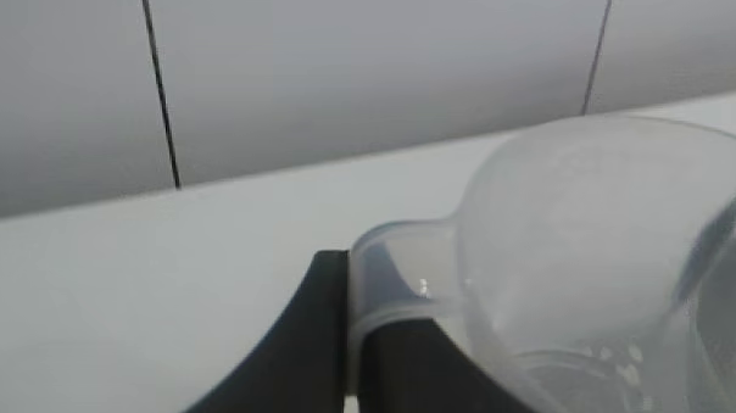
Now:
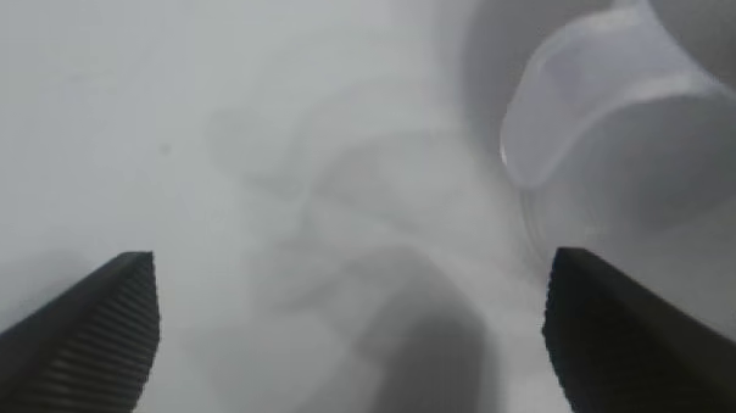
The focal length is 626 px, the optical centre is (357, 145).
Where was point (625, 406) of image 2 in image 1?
on the gripper
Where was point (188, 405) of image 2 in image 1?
out of view
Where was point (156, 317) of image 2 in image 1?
on the gripper
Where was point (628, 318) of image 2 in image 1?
on the gripper
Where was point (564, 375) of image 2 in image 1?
on the gripper
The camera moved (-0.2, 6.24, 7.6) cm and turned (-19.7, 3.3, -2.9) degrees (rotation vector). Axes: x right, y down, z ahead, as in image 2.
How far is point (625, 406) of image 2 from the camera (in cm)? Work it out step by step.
Match in image 1: it moves with the camera, so can't triangulate
Estimated depth ≈ 9.4 cm
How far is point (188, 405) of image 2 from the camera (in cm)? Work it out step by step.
Match in image 1: out of view, so can't triangulate
Estimated depth ≈ 14.7 cm
